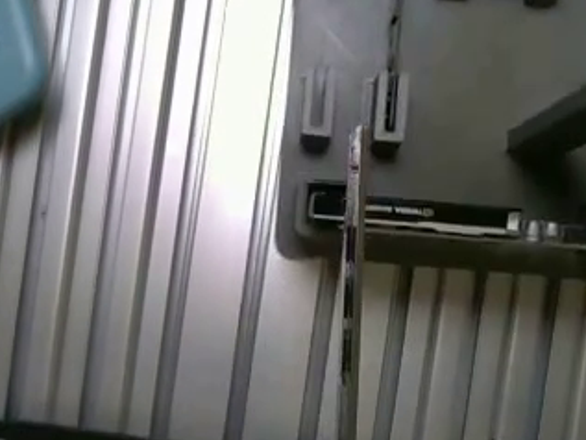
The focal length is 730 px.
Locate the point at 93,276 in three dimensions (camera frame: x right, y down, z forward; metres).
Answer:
(-0.105, 0.030, 0.380)

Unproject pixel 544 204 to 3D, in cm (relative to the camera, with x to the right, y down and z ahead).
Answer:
(13.1, -0.8, 38.2)

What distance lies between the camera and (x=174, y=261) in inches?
15.07

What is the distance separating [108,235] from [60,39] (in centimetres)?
10.6

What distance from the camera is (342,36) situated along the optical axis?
0.39 metres

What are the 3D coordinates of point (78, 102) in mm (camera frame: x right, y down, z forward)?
(-113, -61, 387)

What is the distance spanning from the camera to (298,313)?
1.259 ft

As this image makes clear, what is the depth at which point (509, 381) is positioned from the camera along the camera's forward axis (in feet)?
1.25

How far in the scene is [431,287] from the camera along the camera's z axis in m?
0.39

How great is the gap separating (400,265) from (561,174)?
0.314 ft

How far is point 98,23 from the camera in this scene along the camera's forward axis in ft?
1.28

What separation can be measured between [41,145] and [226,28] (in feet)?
0.38

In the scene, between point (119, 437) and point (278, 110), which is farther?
point (278, 110)

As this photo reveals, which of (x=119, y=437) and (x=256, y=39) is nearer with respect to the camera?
(x=119, y=437)

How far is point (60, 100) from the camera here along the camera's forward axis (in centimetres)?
38.6

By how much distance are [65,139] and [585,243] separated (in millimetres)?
260

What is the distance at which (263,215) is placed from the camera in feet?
1.27

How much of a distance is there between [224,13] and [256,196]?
0.323 feet

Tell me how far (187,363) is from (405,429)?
12.1cm

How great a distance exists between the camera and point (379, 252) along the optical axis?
15.04 inches
